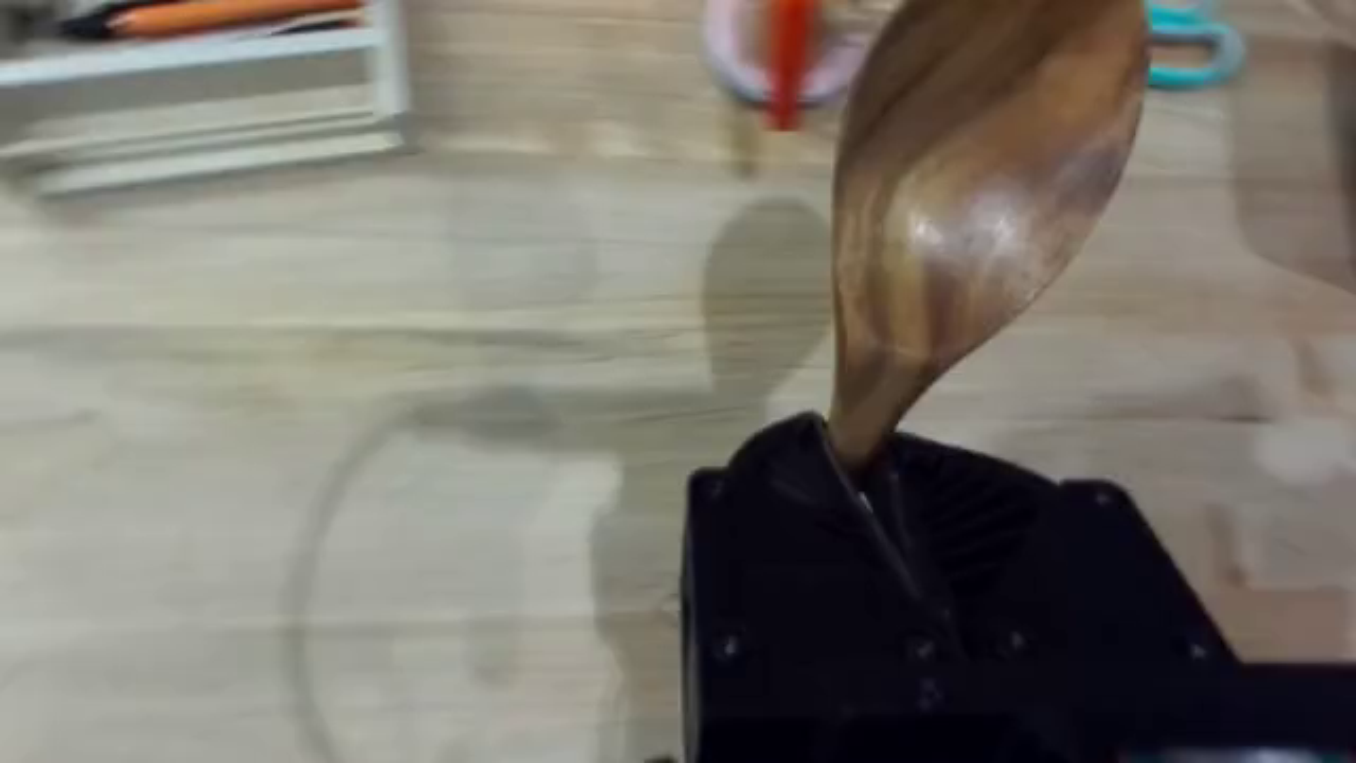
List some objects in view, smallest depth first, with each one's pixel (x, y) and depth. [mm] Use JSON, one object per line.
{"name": "pink tape roll", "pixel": [840, 58], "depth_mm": 408}
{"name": "teal scissors", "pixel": [1179, 79], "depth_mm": 443}

